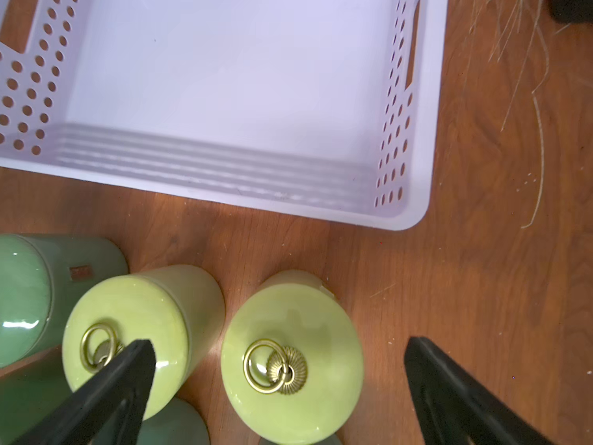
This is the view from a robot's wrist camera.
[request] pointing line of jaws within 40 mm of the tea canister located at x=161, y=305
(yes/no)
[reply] No
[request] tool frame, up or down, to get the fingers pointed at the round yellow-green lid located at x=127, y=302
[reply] You'd move down.
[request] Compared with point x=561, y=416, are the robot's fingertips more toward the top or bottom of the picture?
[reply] The robot's fingertips are nearer the top of the picture than point x=561, y=416.
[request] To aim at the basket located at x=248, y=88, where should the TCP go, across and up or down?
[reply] Just 35 mm left and 67 mm up.
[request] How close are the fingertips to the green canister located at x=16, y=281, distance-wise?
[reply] Looks like 178 mm.
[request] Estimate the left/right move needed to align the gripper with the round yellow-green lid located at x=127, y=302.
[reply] 90 mm left, approximately.
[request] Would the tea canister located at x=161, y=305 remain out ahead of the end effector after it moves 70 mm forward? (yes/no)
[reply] No
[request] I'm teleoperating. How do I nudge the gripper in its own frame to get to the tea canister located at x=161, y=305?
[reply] Go 71 mm left, 30 mm down and 50 mm forward.
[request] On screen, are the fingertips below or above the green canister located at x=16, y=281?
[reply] In the photo, the fingertips are below the green canister located at x=16, y=281.
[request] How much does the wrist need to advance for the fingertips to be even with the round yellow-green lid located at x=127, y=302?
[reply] Close to 49 mm.
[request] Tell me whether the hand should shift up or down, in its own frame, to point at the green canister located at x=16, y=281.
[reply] Move the gripper down.
